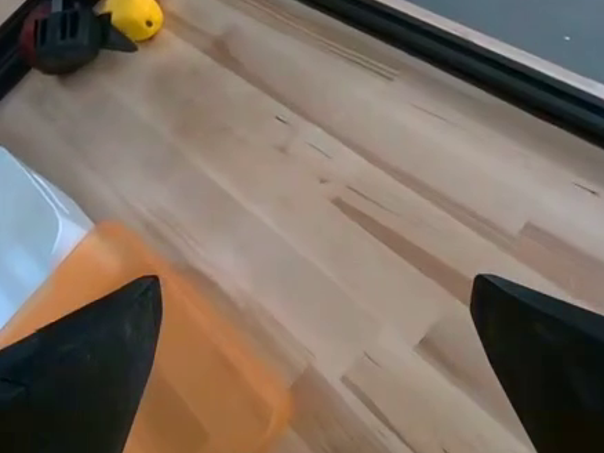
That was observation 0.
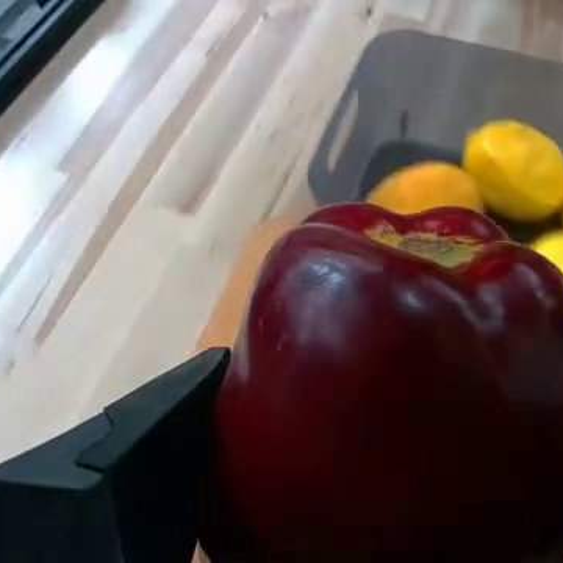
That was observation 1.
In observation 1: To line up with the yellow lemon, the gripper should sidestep right.
